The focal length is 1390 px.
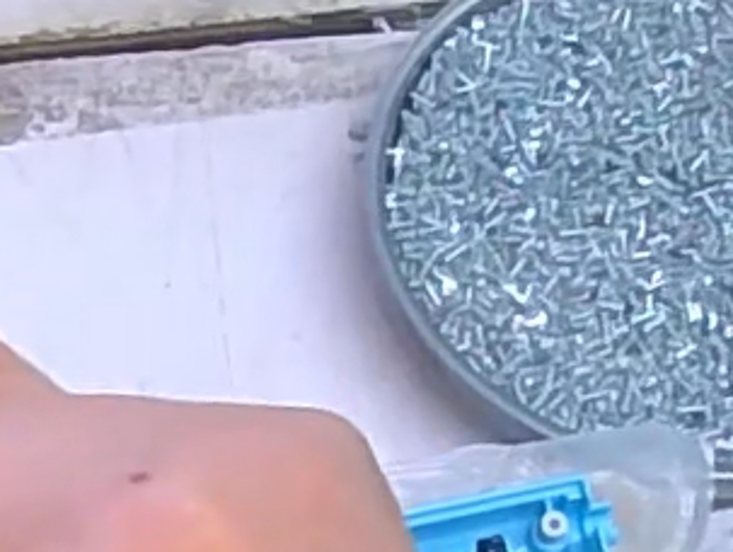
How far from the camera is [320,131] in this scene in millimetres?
338

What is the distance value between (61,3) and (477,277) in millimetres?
133

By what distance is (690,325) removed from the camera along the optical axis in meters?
0.292

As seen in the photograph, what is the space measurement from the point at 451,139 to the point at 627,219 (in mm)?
44

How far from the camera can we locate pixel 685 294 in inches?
11.60

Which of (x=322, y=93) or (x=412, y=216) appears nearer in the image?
(x=412, y=216)

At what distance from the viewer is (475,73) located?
31.7 centimetres

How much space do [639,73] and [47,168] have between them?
0.143 m

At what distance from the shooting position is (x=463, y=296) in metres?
0.294

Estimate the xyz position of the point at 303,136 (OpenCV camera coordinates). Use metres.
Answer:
(-0.015, -0.034, 0.338)

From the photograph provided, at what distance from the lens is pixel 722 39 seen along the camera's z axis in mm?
323

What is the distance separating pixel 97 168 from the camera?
33.7 cm

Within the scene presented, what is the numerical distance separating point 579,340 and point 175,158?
0.365 feet

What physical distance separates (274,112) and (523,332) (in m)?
0.092

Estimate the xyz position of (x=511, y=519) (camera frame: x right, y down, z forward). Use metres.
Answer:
(0.025, 0.042, 0.241)

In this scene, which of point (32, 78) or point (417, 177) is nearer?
point (417, 177)

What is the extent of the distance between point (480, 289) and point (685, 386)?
0.156 ft

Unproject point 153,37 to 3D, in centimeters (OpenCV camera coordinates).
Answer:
(-5.3, -5.9, 34.7)

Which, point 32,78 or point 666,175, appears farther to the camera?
point 32,78

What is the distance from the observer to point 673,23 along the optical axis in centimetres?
32.7

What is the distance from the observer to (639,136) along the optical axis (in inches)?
12.44
